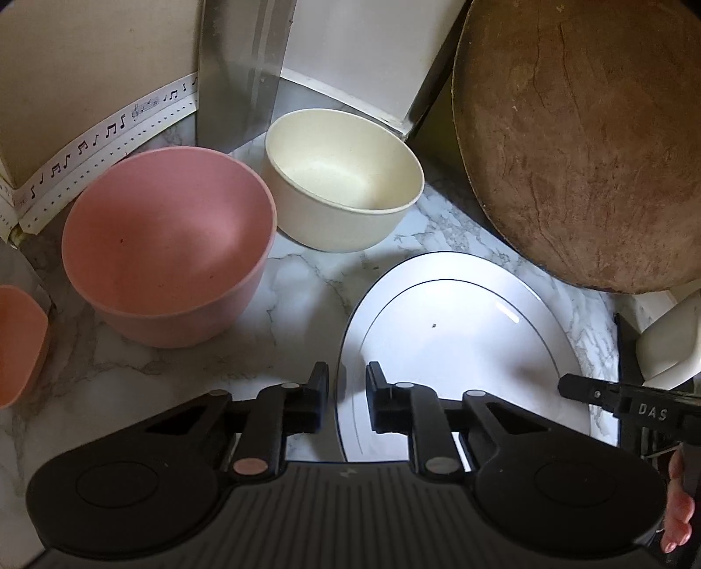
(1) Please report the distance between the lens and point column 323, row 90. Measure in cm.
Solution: About 25.0 cm from the camera.
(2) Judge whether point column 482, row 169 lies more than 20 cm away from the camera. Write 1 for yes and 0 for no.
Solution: 1
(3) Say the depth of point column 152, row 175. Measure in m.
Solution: Roughly 0.162 m.
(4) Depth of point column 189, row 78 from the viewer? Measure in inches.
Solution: Close to 7.1 in.
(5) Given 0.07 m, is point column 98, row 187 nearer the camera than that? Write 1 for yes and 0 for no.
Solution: 0
